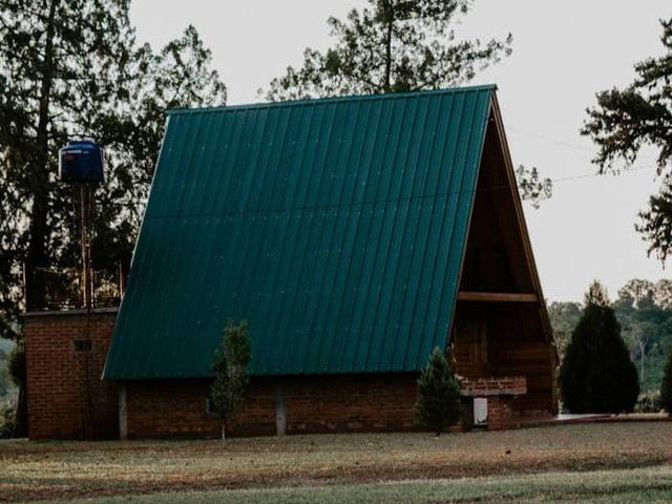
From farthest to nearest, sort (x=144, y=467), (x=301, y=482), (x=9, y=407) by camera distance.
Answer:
(x=9, y=407), (x=144, y=467), (x=301, y=482)

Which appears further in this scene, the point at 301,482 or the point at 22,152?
the point at 22,152

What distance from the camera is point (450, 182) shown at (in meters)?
33.2

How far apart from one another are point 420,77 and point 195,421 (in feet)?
54.0

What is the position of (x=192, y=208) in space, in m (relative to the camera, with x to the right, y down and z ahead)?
(-3.28, -1.00, 35.25)

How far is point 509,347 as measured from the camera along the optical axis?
38844 millimetres

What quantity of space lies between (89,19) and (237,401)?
46.4ft

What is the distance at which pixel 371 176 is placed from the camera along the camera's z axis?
34.0m

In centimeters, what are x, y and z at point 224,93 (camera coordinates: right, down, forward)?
(-311, -439, 4275)

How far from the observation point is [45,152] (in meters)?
38.8

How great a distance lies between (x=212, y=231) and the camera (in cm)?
3475

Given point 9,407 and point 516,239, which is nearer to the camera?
point 516,239

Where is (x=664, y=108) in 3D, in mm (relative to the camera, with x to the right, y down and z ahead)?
(8033, -3509, 37656)

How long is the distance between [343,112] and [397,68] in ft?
35.3

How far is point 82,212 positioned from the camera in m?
34.9

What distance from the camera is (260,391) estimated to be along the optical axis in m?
32.8

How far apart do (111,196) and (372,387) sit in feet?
38.7

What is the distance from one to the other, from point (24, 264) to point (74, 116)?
4407 millimetres

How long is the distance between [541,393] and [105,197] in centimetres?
1240

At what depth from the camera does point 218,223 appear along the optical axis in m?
34.8

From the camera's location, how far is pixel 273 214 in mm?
34438

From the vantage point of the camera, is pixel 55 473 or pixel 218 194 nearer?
pixel 55 473

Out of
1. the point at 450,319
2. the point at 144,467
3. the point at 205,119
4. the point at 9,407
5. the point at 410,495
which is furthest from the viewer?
the point at 9,407
